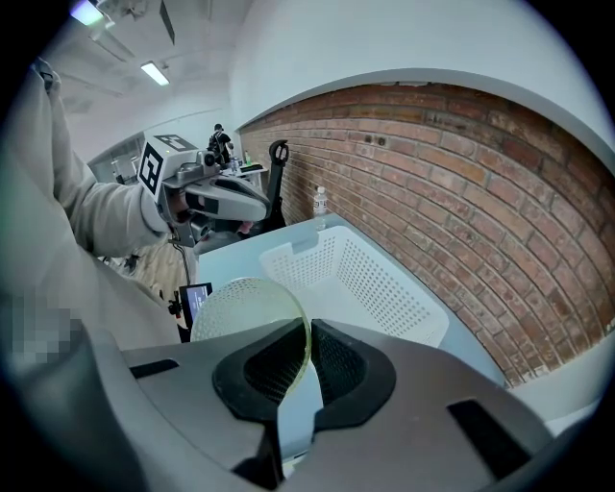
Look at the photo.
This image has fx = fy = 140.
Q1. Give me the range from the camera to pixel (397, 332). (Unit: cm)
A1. about 32.0 centimeters

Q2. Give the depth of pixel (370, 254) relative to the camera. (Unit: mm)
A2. about 348 millimeters

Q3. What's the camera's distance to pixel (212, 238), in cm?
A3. about 96.3 centimeters

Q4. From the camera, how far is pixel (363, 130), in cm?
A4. about 50.8 centimeters

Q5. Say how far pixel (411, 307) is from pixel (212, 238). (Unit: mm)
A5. about 1201 millimeters

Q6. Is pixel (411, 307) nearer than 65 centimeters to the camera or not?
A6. yes

